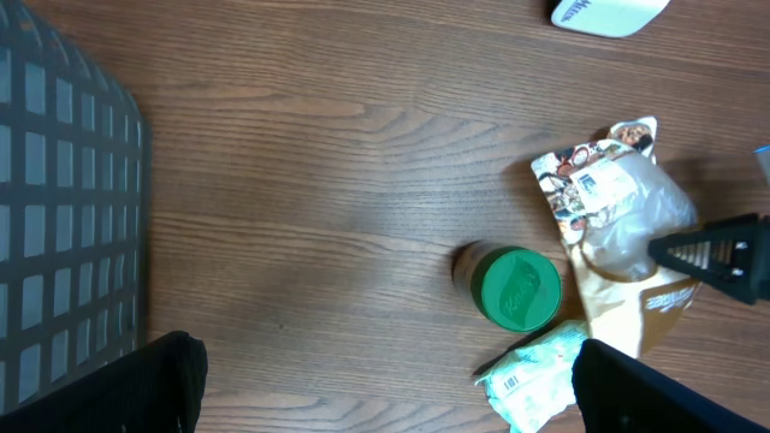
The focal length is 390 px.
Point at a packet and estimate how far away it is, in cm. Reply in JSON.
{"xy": [619, 203], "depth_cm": 34.5}
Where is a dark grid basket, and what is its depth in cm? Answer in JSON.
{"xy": [73, 125], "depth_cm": 22.0}
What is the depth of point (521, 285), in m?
0.302
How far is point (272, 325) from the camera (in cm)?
36.9
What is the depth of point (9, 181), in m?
0.175
